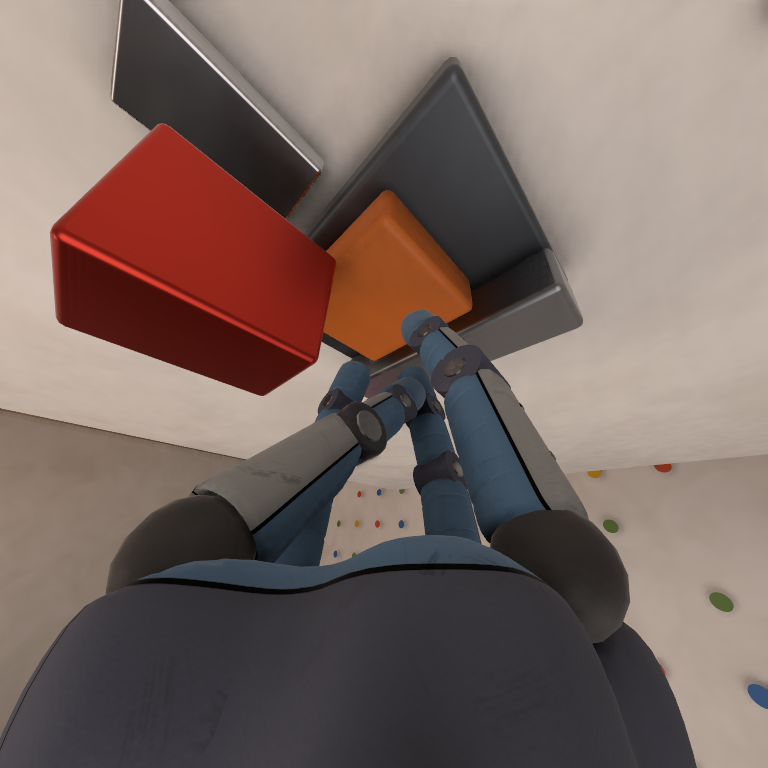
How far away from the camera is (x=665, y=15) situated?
0.579 feet

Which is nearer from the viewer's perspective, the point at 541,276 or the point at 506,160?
the point at 506,160

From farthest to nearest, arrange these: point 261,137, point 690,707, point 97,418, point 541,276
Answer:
1. point 690,707
2. point 97,418
3. point 541,276
4. point 261,137

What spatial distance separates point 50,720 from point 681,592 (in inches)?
87.59

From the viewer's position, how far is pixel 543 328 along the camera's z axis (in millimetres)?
304

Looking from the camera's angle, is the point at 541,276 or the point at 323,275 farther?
the point at 541,276

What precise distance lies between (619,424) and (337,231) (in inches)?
34.41

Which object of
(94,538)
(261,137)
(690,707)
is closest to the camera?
(261,137)

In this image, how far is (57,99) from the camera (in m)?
0.225

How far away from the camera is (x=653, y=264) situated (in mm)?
330

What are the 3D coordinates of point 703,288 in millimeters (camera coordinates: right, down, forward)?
(409, -122, 356)

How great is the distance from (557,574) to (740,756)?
89.96 inches

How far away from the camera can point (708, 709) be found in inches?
47.01

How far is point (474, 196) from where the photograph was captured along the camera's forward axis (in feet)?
0.808

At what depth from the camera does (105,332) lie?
155 mm

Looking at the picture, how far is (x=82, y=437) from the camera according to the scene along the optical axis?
139.95 inches

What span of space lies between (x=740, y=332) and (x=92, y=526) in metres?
5.363

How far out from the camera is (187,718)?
2.6cm

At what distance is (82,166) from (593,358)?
72.2 cm

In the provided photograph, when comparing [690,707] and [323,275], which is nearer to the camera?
[323,275]

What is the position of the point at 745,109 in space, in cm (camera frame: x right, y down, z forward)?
(27.5, -20.9, 21.2)

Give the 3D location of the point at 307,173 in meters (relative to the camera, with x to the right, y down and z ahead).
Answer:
(-0.068, -0.186, 0.246)

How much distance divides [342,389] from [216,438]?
1.115 m
